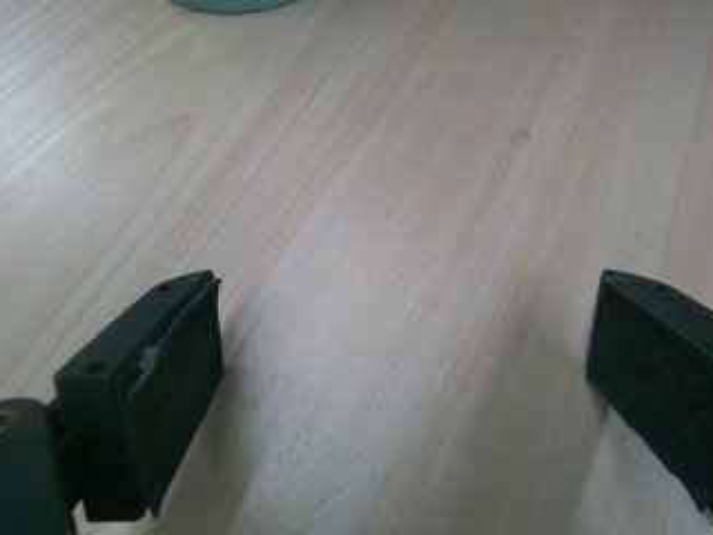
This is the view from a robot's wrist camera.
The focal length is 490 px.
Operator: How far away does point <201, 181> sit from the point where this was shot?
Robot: about 12.6 centimetres
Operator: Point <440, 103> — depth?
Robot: about 14.1 centimetres
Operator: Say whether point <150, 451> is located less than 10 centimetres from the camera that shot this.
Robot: yes
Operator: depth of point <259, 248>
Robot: about 11.7 centimetres
